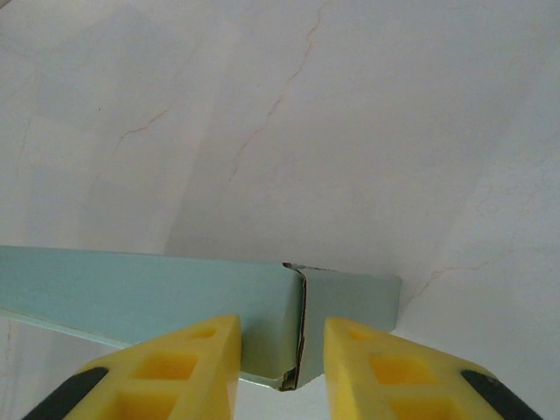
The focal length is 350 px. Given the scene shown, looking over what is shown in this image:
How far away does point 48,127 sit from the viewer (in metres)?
0.44

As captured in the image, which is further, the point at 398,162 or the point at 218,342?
the point at 398,162

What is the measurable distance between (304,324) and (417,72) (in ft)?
0.61

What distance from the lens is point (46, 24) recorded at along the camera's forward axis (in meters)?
0.48

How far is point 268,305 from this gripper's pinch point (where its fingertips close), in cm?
0.8

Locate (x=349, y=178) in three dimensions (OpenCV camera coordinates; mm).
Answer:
(47, -21, 228)

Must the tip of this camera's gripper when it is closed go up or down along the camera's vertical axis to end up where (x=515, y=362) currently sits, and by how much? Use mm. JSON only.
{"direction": "down", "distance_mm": 44}

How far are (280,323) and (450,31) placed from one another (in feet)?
0.69

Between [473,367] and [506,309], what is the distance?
0.454 ft

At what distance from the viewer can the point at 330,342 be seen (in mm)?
86

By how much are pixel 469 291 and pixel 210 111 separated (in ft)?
0.78

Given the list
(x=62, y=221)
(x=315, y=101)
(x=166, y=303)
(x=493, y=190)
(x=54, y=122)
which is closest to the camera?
(x=166, y=303)

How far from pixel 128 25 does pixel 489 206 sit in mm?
397

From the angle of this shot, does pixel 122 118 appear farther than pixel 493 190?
Yes

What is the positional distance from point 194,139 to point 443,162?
0.20 meters

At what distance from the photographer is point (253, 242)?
25.9 cm

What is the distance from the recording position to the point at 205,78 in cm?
30.7

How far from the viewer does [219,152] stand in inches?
11.33

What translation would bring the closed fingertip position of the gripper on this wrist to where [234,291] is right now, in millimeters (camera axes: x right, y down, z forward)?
(-14, -10, 7)

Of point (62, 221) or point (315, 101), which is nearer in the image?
point (315, 101)

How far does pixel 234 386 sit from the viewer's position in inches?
3.36

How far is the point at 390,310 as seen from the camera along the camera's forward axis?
0.19 metres

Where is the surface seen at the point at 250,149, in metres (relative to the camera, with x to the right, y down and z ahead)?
(-0.022, -0.048, 0.272)

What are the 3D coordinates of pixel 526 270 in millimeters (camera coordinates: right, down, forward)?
(127, 31, 174)

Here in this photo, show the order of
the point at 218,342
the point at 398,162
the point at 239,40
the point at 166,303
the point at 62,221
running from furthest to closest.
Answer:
the point at 62,221, the point at 239,40, the point at 398,162, the point at 166,303, the point at 218,342

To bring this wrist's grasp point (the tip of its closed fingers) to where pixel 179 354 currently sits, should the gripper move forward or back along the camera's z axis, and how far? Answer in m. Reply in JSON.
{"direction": "back", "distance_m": 0.023}

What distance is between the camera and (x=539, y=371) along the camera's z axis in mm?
167
